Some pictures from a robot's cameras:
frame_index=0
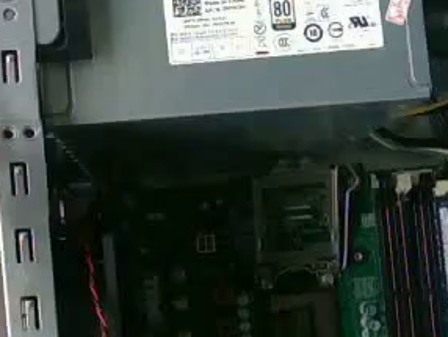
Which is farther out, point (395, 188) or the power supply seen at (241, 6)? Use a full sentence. In this photo, of point (395, 188) and the power supply seen at (241, 6), the more distant one is point (395, 188).
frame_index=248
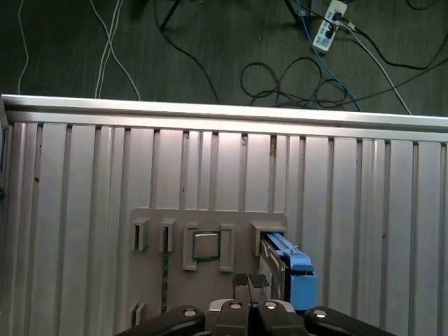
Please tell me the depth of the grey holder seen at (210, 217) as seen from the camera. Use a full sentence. The grey holder seen at (210, 217) appears at a camera distance of 0.37 m.
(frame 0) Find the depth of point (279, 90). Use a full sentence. From where the picture was taken, point (279, 90) is about 0.23 m away.
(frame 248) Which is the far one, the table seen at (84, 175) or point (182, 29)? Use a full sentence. From the camera's viewpoint, the farther of the table seen at (84, 175) and point (182, 29) is point (182, 29).
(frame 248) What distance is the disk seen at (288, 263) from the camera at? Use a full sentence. Relative to the camera, the disk seen at (288, 263) sits at a depth of 0.23 m.
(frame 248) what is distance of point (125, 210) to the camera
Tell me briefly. The z-distance from the camera to point (125, 210) is 0.37 m.
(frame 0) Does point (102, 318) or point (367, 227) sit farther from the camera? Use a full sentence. Depth comparison of point (102, 318) and point (367, 227): the farther is point (367, 227).
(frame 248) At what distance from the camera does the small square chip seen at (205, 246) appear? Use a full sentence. Looking through the camera, the small square chip seen at (205, 246) is about 0.36 m away.
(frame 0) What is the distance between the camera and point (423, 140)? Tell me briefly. The image puts point (423, 140) at a depth of 0.38 m.
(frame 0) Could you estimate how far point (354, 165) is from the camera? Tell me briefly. The scene depth at point (354, 165) is 0.38 m.
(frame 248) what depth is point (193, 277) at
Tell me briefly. Point (193, 277) is at a depth of 0.36 m.
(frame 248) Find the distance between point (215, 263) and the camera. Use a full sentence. The estimated depth of point (215, 263) from the camera is 0.36 m.
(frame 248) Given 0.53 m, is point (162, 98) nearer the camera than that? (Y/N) N
